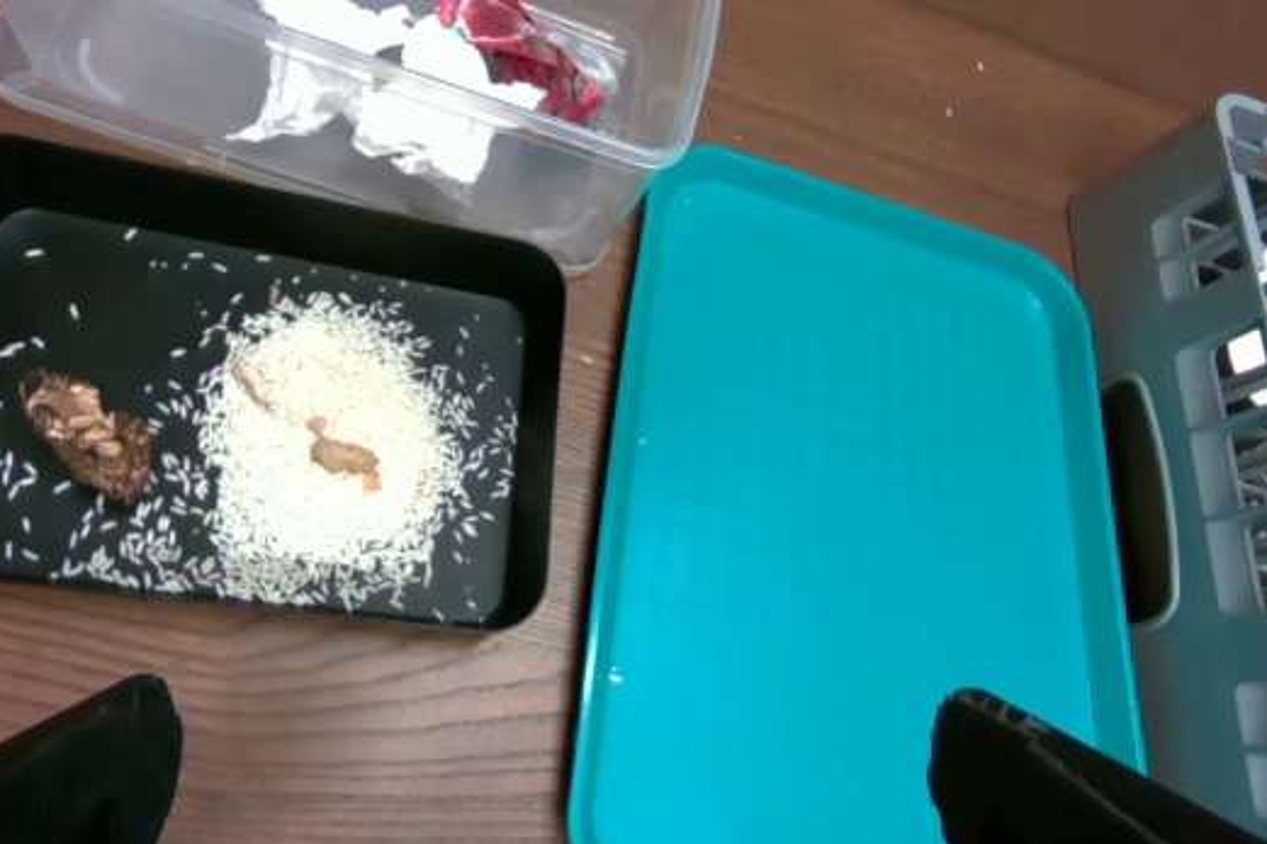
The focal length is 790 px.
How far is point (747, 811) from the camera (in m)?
0.355
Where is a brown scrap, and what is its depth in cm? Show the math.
Pixel: (88, 436)
Edges: (63, 464), (103, 409)
Span in pixels = sqrt((103 - 63)^2 + (464 - 409)^2) = 68 px
Real span: about 2.6 cm
Distance = focal length * real span / span in pixels = 790 * 2.6 / 68 = 30.2 cm
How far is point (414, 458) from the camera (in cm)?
36.4
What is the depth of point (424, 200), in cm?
39.6
